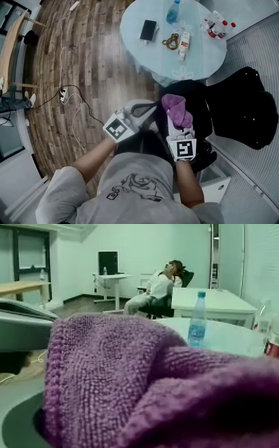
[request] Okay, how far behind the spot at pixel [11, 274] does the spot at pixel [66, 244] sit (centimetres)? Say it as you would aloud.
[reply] eighty-three centimetres
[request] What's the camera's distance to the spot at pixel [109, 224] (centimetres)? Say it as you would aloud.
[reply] three hundred twenty-seven centimetres
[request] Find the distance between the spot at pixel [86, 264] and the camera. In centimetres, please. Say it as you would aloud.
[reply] three hundred eighty-nine centimetres
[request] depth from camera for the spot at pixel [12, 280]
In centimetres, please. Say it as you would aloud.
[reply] two hundred forty-four centimetres
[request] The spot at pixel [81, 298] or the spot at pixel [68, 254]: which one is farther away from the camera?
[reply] the spot at pixel [81, 298]
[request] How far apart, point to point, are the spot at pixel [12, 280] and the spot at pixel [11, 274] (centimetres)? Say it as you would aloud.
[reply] fourteen centimetres
